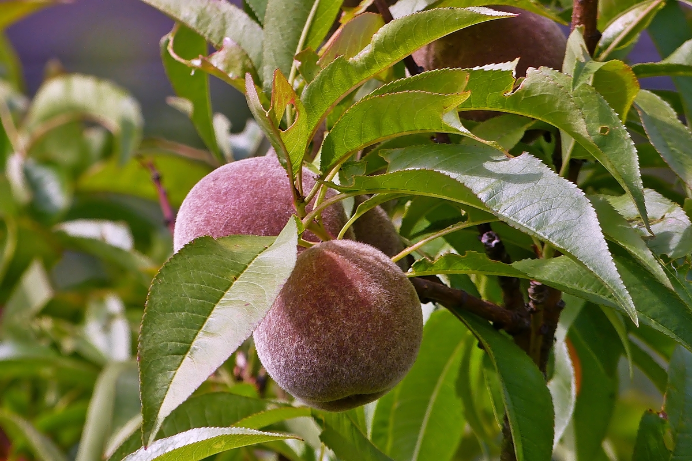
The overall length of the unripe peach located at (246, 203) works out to 6 cm.
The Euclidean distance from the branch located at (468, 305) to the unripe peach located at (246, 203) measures 9 cm.
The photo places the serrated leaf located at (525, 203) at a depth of 31 cm.
